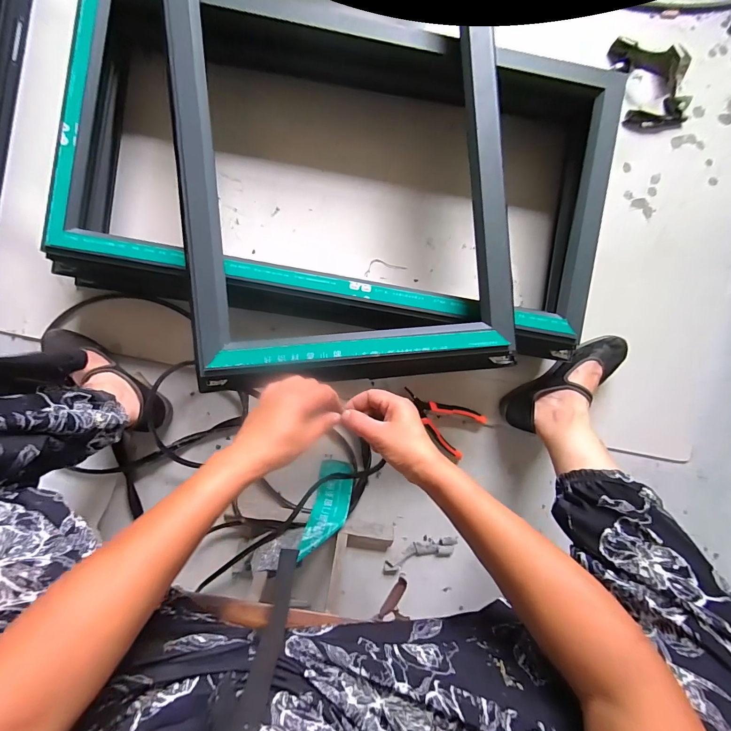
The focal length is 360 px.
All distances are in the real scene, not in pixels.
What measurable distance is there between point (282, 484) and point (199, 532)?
0.401 metres

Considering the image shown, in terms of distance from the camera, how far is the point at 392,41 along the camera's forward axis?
0.564 m

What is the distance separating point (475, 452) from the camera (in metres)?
0.704

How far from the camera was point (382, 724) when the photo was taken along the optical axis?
0.313 meters

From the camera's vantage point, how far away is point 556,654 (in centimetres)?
29.0

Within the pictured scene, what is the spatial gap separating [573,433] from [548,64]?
591 millimetres

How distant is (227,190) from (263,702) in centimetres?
71.7

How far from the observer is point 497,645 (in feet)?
1.153

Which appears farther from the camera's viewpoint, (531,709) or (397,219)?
(397,219)

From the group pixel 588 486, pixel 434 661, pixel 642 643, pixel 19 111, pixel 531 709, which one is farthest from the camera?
pixel 19 111

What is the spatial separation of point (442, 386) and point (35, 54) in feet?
3.174

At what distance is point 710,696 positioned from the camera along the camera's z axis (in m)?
0.277

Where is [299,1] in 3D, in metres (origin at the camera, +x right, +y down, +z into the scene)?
(-0.100, -0.546, 0.537)

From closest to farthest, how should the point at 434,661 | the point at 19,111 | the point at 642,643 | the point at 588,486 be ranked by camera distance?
the point at 642,643, the point at 434,661, the point at 588,486, the point at 19,111

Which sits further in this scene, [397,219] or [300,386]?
[397,219]

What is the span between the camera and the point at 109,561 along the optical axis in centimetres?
26.1

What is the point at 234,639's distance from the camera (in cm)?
35.5

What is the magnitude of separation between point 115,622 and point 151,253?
18.24 inches

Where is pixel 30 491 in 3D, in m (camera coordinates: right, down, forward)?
(-0.347, 0.131, 0.372)

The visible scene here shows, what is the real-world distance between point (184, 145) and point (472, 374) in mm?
608

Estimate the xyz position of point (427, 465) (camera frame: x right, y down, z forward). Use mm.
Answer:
(63, 102, 365)

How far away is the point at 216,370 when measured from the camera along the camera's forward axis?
477mm
